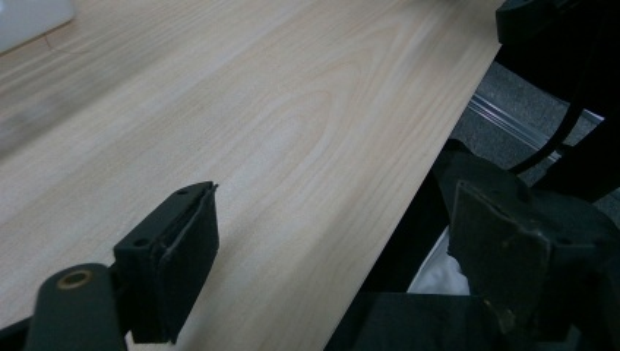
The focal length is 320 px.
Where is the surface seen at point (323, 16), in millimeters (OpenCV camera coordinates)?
(8, -95, 189)

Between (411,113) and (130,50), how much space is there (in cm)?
14.1

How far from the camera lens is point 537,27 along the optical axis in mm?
148

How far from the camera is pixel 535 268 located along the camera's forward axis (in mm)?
62

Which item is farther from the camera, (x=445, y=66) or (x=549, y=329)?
(x=445, y=66)

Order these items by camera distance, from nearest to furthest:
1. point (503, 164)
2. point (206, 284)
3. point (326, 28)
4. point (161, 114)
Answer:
point (206, 284) < point (161, 114) < point (326, 28) < point (503, 164)

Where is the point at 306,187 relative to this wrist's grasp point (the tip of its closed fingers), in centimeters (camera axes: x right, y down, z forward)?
(-1.1, -0.2, 2.0)

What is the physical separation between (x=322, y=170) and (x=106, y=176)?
0.084 m

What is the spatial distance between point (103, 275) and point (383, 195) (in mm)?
108

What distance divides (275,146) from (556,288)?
0.107 meters

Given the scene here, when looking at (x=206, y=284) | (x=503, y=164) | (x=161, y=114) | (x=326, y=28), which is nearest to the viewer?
(x=206, y=284)

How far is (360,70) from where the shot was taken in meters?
0.174

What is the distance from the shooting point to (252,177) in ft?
0.428

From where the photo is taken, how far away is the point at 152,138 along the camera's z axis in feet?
0.423

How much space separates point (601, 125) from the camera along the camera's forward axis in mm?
342

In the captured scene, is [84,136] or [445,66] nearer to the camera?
[84,136]

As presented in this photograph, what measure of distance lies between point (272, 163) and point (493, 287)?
0.091m

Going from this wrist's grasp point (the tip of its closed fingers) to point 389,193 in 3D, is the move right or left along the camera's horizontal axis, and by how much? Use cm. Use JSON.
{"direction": "right", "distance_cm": 2.6}

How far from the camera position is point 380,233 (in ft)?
0.432

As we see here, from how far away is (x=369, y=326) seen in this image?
0.202 m

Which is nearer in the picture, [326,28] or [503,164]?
[326,28]

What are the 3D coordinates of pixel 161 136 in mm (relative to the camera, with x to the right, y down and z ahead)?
(-61, -16, 130)

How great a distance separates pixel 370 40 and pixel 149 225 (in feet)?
0.546

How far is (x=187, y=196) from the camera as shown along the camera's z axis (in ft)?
0.273

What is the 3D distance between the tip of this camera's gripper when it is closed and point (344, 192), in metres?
0.024

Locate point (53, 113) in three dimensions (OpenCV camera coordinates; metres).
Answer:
(-0.102, -0.025, 0.125)

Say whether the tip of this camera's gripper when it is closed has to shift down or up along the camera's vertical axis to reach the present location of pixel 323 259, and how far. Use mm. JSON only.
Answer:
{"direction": "down", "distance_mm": 25}
